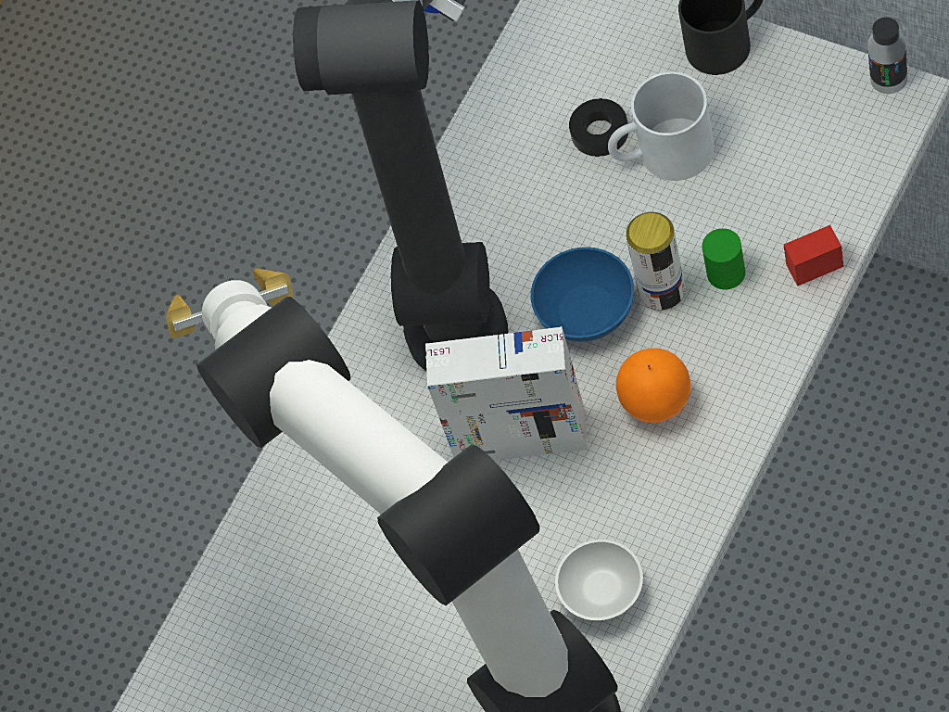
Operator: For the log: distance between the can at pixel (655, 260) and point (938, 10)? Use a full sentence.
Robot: Taking depth into account, the can at pixel (655, 260) and point (938, 10) are 0.60 m apart.
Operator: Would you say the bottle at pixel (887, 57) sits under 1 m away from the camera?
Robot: No
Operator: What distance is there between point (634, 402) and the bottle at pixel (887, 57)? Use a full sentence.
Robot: Taking depth into account, point (634, 402) and the bottle at pixel (887, 57) are 0.51 m apart.
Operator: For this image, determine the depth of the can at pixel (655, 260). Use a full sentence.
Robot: The can at pixel (655, 260) is at a depth of 3.23 m.
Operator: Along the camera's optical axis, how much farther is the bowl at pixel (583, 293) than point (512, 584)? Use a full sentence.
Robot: Taking point (512, 584) as the reference, the bowl at pixel (583, 293) is farther away by 0.53 m.
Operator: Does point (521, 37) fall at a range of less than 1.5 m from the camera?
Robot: No
